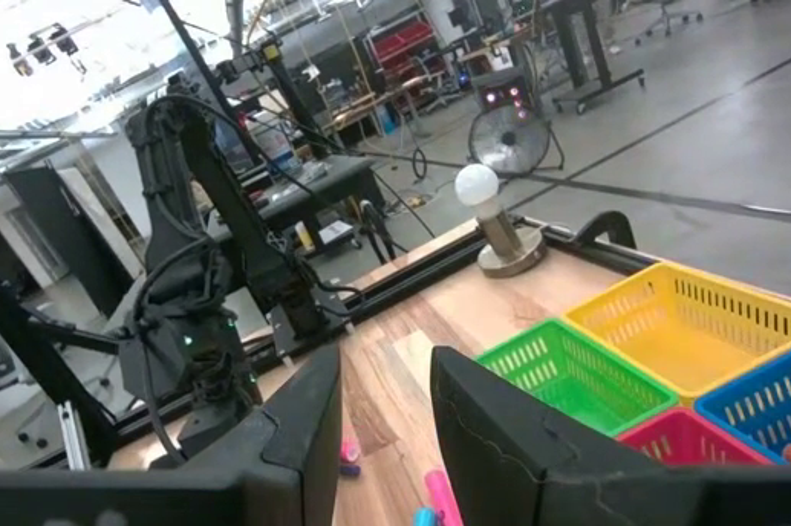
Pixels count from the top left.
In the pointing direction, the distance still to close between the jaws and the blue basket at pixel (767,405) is 17.4 centimetres.
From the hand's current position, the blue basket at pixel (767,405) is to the right.
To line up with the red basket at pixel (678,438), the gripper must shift right.
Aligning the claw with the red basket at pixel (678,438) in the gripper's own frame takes 20.8 centimetres right and 15.2 centimetres down.
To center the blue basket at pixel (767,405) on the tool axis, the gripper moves 26.6 centimetres right and 13.3 centimetres down.
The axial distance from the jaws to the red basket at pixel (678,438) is 16.5 centimetres.
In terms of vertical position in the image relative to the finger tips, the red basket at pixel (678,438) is further down.
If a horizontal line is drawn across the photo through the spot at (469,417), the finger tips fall above it.
